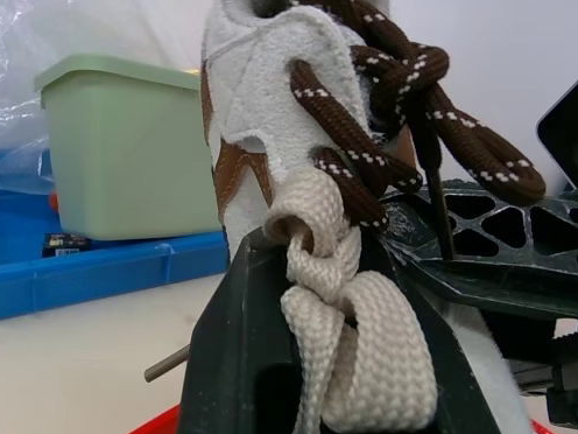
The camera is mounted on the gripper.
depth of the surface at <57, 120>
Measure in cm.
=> 40.1 cm.
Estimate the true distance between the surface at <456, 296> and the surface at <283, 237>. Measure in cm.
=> 3.4 cm.
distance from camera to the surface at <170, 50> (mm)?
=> 577 mm.
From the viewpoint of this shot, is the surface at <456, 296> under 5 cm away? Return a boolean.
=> False
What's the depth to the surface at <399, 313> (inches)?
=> 2.4 in.
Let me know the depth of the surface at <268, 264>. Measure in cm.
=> 7.3 cm.
